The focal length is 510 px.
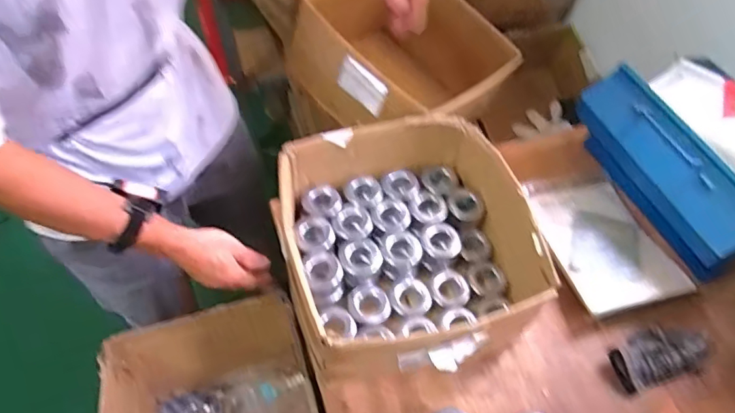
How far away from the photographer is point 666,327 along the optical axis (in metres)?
0.76

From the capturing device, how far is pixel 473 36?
1.17 m

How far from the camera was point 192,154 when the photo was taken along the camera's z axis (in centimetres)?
82.7

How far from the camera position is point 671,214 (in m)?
0.79

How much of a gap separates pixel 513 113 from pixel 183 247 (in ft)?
3.09

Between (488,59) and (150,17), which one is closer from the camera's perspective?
(150,17)

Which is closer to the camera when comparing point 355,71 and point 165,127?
point 165,127

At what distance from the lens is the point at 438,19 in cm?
115.9

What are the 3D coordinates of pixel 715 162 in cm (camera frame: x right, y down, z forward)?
(49.3, -6.3, 72.5)

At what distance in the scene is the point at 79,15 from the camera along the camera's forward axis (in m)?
0.56

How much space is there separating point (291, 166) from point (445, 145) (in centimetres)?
24.9

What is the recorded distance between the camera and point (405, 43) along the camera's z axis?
1.20 m

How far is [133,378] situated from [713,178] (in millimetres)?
935

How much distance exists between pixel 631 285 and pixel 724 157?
0.753 ft

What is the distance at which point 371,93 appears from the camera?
835 mm

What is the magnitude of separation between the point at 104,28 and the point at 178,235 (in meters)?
0.26

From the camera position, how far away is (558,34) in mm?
1199

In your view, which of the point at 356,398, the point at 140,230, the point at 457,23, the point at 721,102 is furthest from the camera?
the point at 457,23

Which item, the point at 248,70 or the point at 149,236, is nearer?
the point at 149,236

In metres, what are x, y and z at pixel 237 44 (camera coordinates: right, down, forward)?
(-0.435, -0.544, 1.717)

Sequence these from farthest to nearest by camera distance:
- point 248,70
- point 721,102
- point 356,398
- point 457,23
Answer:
point 248,70, point 457,23, point 721,102, point 356,398

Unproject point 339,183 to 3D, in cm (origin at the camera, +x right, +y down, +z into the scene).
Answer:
(-4.7, -3.8, 85.9)

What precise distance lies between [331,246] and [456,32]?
0.65 metres
